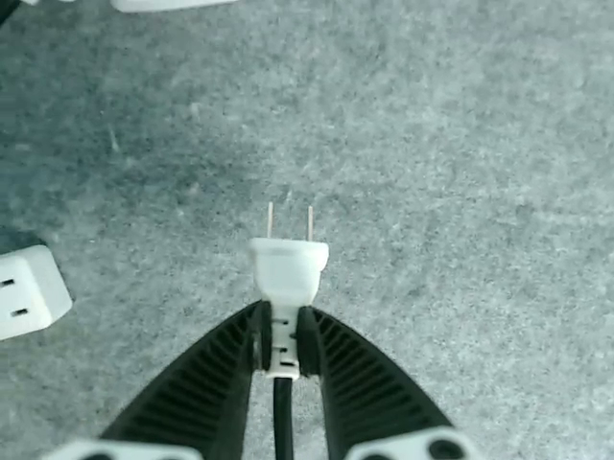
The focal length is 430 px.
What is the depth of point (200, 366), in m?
0.098
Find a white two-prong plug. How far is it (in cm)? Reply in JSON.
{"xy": [289, 267], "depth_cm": 12.9}
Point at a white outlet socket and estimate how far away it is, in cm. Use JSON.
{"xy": [28, 292], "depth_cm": 15.8}
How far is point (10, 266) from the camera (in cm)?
15.7
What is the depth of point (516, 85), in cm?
18.3
